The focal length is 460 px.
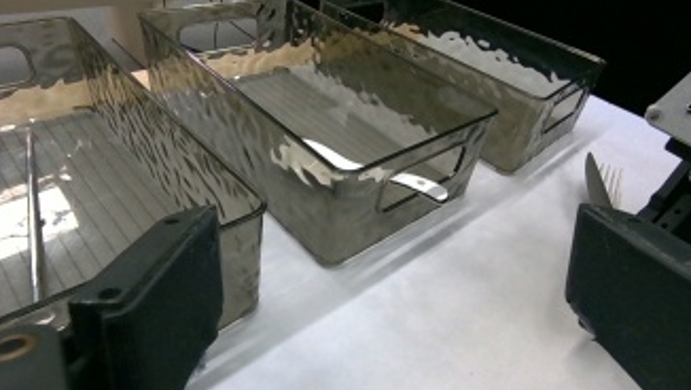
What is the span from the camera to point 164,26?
0.400 m

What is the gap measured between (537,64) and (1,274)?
19.55 inches

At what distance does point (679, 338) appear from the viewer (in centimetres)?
6.7

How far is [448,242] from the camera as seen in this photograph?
0.325 m

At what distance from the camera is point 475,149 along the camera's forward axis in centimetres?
33.3

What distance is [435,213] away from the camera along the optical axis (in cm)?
34.9

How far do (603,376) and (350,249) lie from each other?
0.162m

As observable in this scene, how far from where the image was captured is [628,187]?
413 mm

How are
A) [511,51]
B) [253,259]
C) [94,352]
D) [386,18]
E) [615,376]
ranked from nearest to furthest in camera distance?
[94,352] < [253,259] < [615,376] < [511,51] < [386,18]

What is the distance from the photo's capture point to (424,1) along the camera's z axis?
560 millimetres

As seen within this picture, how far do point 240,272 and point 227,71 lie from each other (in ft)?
0.969

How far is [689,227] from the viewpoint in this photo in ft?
0.782

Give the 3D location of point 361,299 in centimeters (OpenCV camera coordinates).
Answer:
(1.0, 6.3, 27.5)

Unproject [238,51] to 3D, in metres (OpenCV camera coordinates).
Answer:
(-0.107, -0.143, 0.464)

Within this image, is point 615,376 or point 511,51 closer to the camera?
point 615,376

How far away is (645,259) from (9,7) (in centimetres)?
138.6

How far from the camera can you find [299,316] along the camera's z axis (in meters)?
0.261

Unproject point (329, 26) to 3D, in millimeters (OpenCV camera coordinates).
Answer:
(-15, -159, 435)

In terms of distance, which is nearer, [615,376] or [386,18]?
[615,376]

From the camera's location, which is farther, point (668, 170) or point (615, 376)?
point (668, 170)

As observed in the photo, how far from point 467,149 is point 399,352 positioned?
15.1 cm

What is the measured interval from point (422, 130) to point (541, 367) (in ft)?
0.683

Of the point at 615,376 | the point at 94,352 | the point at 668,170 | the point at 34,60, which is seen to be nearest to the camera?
the point at 94,352
